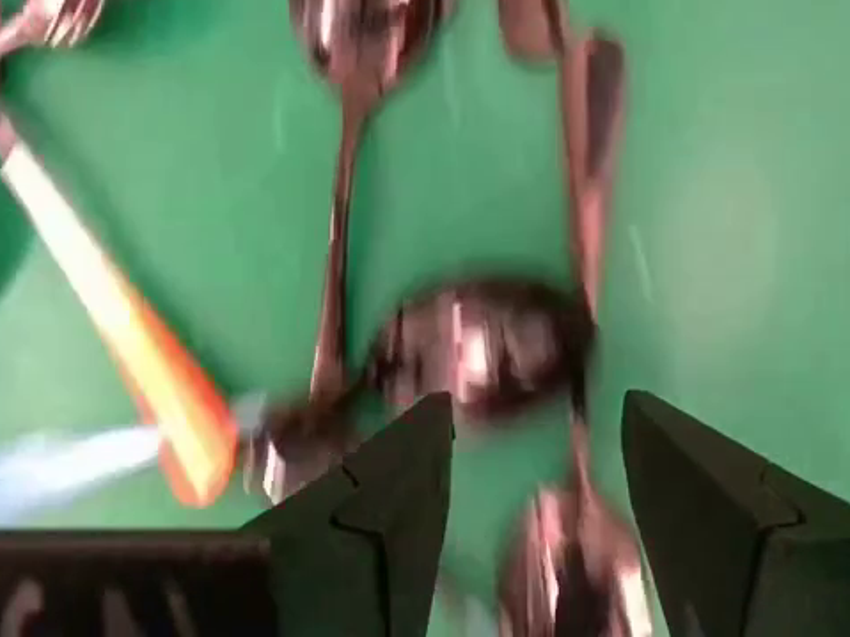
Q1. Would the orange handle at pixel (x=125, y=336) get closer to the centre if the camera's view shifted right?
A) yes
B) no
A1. B)

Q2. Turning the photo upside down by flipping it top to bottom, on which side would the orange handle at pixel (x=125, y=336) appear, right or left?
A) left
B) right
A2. A)

